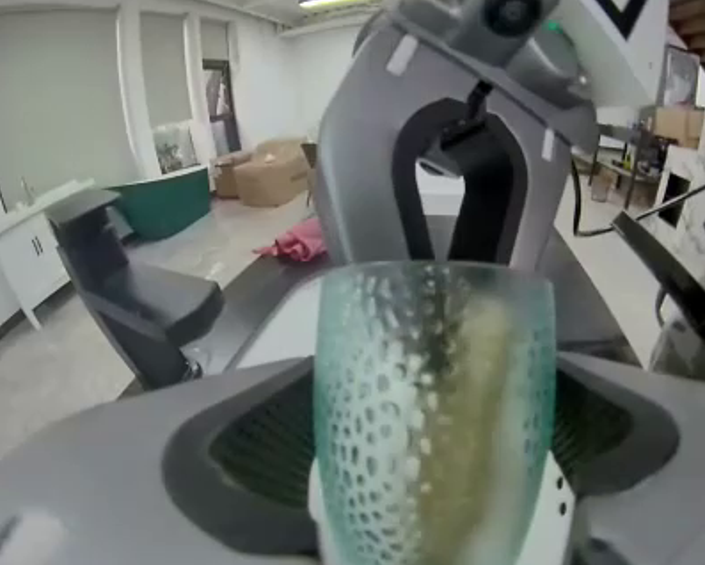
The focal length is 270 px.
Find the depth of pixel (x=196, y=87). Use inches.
118.9in
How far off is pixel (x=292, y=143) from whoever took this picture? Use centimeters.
313.9cm
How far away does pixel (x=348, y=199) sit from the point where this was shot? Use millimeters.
70mm
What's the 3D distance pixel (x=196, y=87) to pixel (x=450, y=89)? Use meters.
4.497m
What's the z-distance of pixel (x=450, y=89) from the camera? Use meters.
0.062m
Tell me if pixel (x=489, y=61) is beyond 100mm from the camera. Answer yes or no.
no
